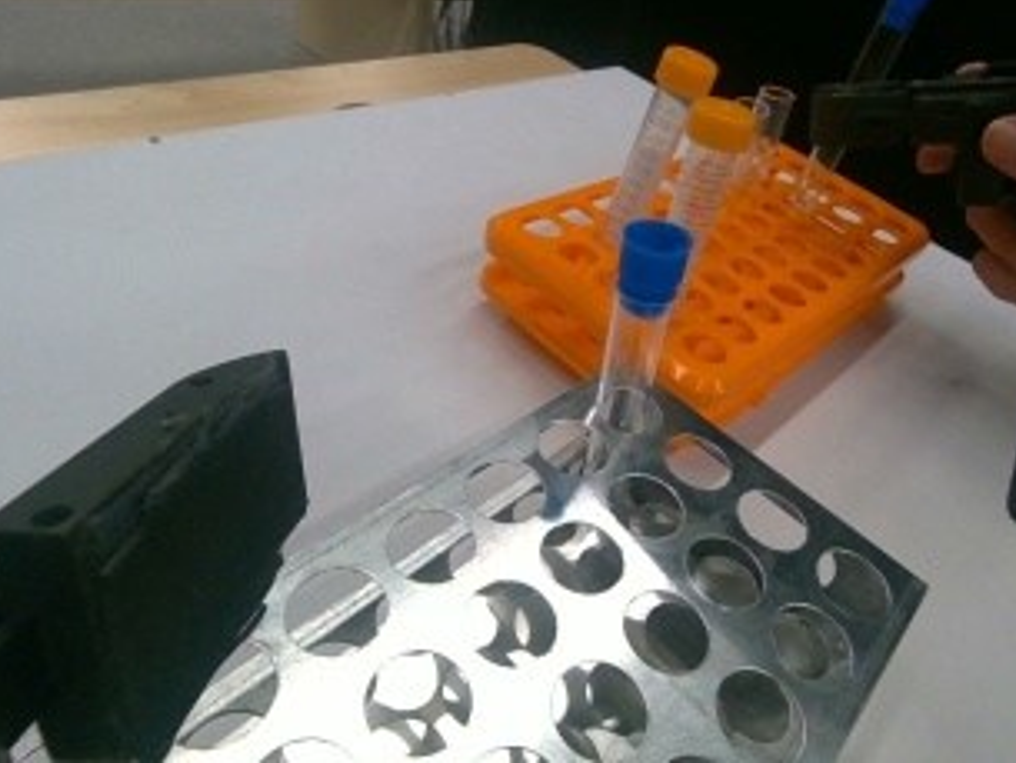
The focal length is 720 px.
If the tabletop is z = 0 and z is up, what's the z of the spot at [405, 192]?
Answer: approx. 0.0 inches
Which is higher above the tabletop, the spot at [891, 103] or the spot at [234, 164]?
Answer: the spot at [891, 103]
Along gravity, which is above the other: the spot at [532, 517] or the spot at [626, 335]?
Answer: the spot at [626, 335]
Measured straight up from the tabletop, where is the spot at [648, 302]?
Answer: approx. 4.4 inches
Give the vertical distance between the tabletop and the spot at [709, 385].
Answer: approx. 1.8 inches
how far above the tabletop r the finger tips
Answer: approx. 5.1 inches
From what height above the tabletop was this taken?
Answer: approx. 8.0 inches
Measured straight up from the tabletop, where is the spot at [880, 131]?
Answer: approx. 4.3 inches
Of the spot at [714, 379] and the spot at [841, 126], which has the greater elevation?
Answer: the spot at [841, 126]
